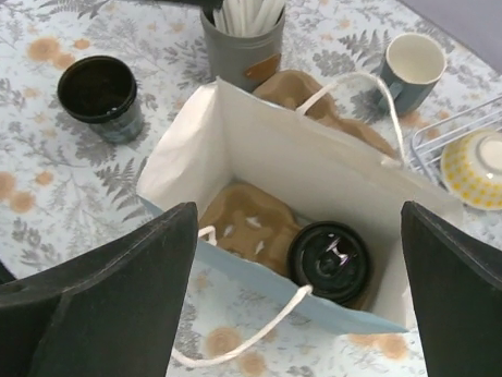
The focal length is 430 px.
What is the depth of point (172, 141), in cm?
32.6
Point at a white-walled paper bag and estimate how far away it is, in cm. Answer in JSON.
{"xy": [228, 136], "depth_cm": 41.1}
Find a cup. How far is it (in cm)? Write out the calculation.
Position in the image: (97, 88)
Opposite edges: (86, 124), (128, 66)
Span in pixels = sqrt((128 - 86)^2 + (124 - 66)^2) = 72 px
Real span: about 8.7 cm
Depth = focal length * real span / span in pixels = 430 * 8.7 / 72 = 52.0 cm
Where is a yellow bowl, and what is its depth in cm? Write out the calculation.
Position in the image: (484, 165)
Opposite edges: (483, 130), (483, 209)
Span in pixels = 209 - 130 = 79 px
Real span: about 10.8 cm
Depth = focal length * real span / span in pixels = 430 * 10.8 / 79 = 58.8 cm
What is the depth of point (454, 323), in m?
0.099
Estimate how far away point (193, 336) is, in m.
0.508
